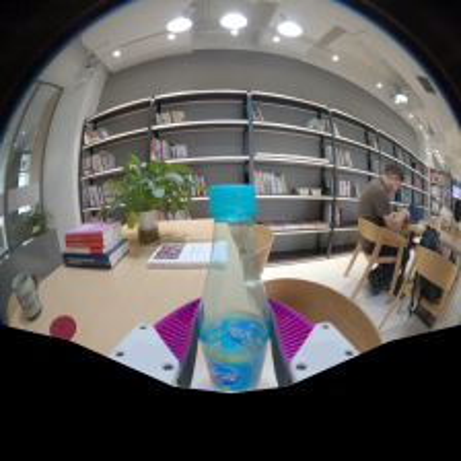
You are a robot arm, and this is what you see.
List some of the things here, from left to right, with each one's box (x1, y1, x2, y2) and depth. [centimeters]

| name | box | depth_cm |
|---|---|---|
| blue book | [62, 239, 130, 268] | 48.3 |
| red book | [66, 222, 121, 247] | 44.5 |
| bookshelf | [78, 88, 430, 257] | 194.0 |
| green potted plant | [99, 154, 206, 243] | 55.7 |
| white book | [146, 241, 226, 270] | 53.9 |
| wooden chair | [253, 224, 274, 274] | 95.9 |
| wooden chair | [265, 278, 383, 352] | 40.3 |
| wooden chair | [344, 218, 407, 305] | 106.4 |

